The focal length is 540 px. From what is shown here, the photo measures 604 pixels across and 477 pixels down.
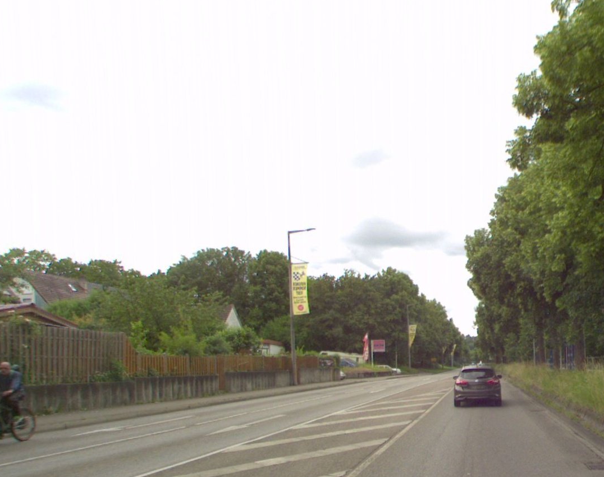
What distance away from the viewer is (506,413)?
1507 cm

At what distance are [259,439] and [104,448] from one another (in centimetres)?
286

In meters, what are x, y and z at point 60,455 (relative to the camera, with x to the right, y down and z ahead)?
(-4.17, 3.91, 10.94)

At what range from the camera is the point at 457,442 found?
9684 mm

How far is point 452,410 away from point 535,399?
15.0ft

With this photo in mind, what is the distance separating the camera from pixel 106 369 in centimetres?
2286

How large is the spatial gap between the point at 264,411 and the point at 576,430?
1171 cm

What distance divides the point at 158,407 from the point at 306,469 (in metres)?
15.0

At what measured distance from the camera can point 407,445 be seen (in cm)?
959

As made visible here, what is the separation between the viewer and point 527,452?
827cm

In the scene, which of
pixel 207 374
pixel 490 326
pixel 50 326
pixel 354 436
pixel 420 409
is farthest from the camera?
pixel 490 326

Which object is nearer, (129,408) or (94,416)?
(94,416)

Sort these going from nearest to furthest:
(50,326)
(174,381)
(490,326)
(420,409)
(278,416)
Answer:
1. (278,416)
2. (420,409)
3. (50,326)
4. (174,381)
5. (490,326)

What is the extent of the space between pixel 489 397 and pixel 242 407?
377 inches

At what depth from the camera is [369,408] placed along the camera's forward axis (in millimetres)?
18730

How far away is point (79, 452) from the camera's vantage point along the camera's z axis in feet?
36.9

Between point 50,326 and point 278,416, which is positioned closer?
point 278,416

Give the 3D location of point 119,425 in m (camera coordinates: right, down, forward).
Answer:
(-4.94, 5.23, 16.84)

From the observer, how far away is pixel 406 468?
742 cm

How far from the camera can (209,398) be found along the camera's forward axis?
27188 millimetres

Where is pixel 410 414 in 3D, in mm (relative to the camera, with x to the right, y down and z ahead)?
(3212, 5221, 16083)

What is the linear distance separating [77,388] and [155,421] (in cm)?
474
